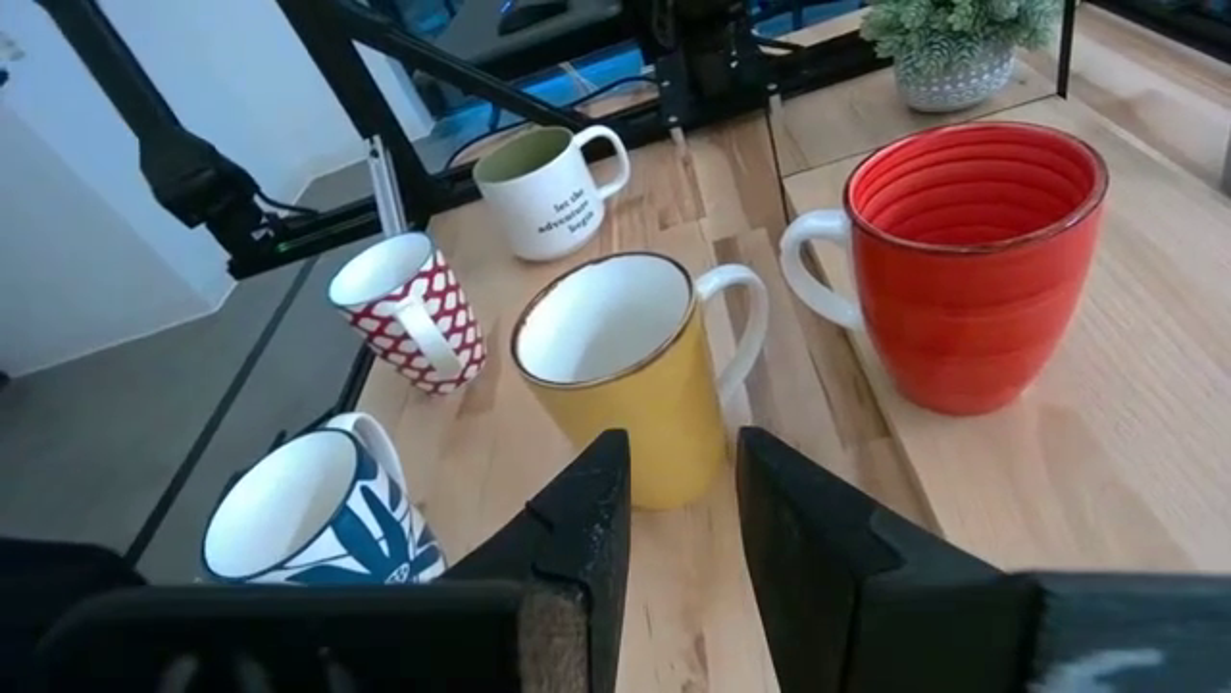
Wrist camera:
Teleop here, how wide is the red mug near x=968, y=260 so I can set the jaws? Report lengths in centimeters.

Maybe 8.2 cm.

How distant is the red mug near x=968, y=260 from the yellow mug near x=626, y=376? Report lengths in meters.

About 0.136 m, straight-line.

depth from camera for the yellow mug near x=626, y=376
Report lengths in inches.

It's about 10.5 in away.

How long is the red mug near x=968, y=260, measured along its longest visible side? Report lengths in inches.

I make the red mug near x=968, y=260 about 4.9 in.

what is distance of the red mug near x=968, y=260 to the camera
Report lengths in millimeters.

Somewhere near 211 mm.

